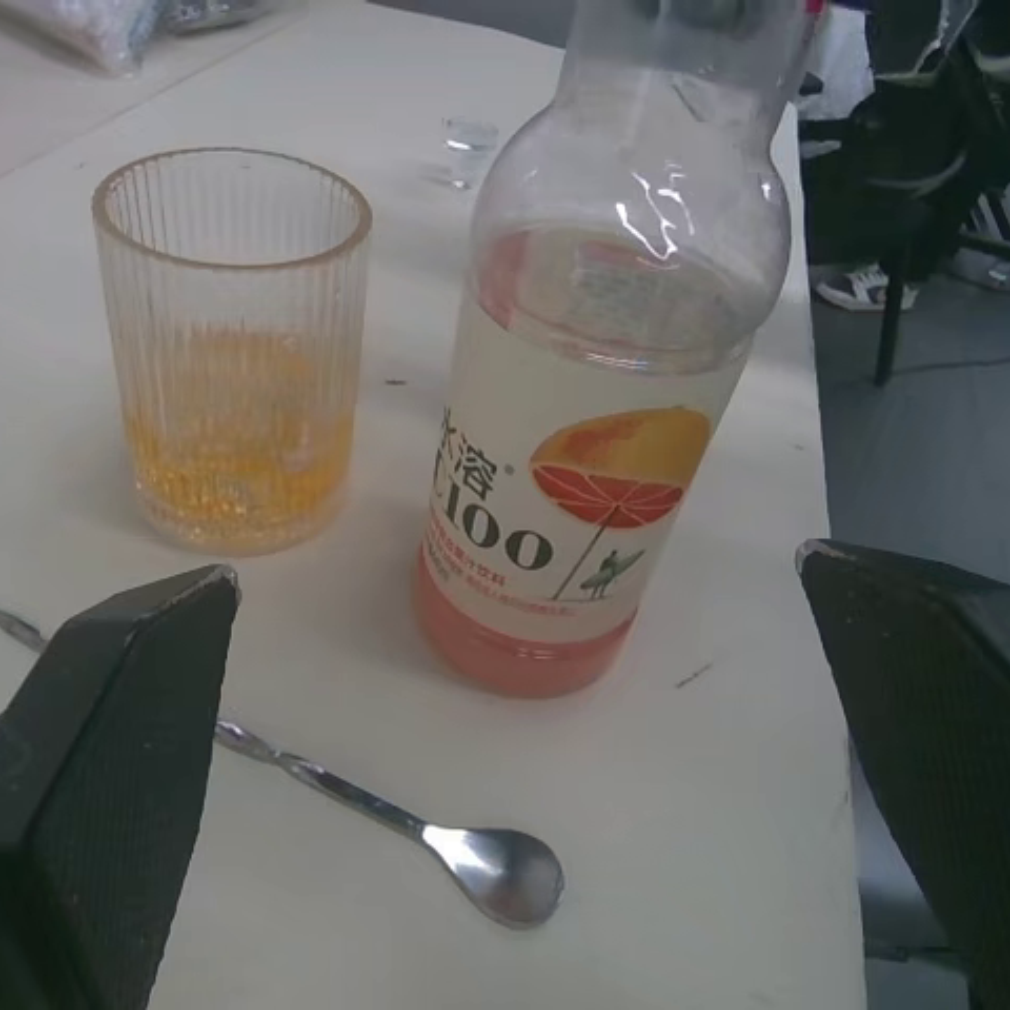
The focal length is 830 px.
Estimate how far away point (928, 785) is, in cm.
7.6
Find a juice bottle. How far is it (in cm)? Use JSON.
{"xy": [634, 215], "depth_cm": 15.2}
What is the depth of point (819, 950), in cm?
17.9
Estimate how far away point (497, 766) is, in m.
0.203
